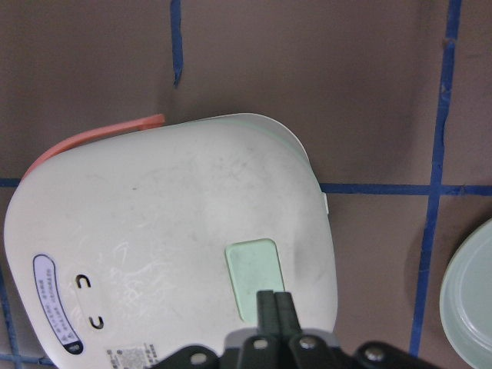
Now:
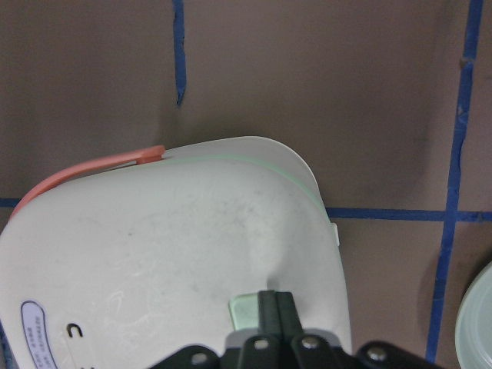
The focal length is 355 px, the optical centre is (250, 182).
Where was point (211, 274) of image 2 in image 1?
[209, 224]
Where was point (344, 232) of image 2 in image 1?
[334, 207]
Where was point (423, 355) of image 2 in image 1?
[411, 326]
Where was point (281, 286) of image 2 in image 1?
[272, 234]
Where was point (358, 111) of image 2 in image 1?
[347, 90]
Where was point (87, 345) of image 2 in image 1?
[94, 295]
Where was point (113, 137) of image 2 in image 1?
[113, 117]
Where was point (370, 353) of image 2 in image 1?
on the gripper
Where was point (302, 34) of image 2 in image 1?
[293, 17]
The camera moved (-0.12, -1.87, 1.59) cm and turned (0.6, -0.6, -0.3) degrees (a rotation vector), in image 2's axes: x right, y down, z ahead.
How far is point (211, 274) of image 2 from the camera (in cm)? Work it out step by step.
Same point in image 1: (209, 224)
Lens distortion: small
Without the rotation = (209, 224) rotated by (-0.6, 0.6, 0.3) degrees = (212, 228)
Disparity in y = 228 - 274 = -46 px
Pixels from centre = 228 - 182 = 46 px
Depth = (focal length * move down - pixels from centre * move ahead) / disparity = (355 * (-1.87) - 46 * 1.59) / (-46) = (-663.85 - 73.14) / (-46) = -736.99 / (-46) = 16.0 cm
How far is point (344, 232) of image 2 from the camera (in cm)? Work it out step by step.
Same point in image 1: (334, 207)
Lens distortion: small
Without the rotation = (334, 207) rotated by (-0.6, 0.6, 0.3) degrees = (338, 211)
Disparity in y = 211 - 232 = -21 px
Pixels from centre = 211 - 182 = 29 px
Depth = (focal length * move down - pixels from centre * move ahead) / disparity = (355 * (-1.87) - 29 * 1.59) / (-21) = (-663.85 - 46.11) / (-21) = -709.96 / (-21) = 33.8 cm
